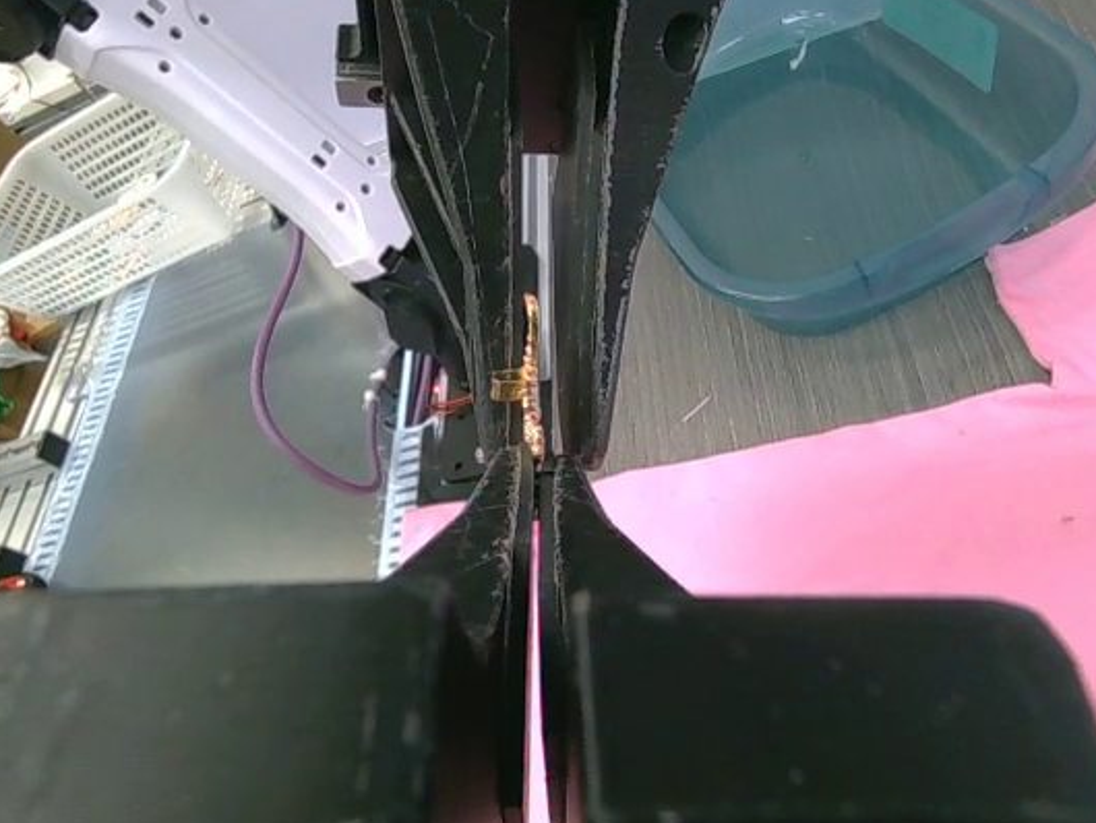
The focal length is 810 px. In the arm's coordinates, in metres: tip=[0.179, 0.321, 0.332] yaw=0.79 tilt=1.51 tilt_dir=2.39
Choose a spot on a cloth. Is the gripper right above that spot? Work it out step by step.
Cloth: at (1057, 497)
Going straight down, the gripper lands at: (796, 769)
Error right in the image: about 0.148 m
Error up in the image: about 0.113 m
Image right, in the arm's axes = (cos(yaw), sin(yaw)) = (cos(0.79), sin(0.79)) = (0.704, 0.710)
Image up, in the arm's axes = (-sin(yaw), cos(yaw)) = (-0.710, 0.704)
Move = error right * image right + error up * image up = 0.148 * (0.704, 0.710) + 0.113 * (-0.710, 0.704) = (0.024, 0.185) m
New position = tip + move = (0.179, 0.321) + (0.024, 0.185) = (0.203, 0.506) m
Length of the move = sqrt(0.024^2 + 0.185^2) = 0.187 m
Lined up (within 0.02 m)? 0.187 >= 0.02, so no
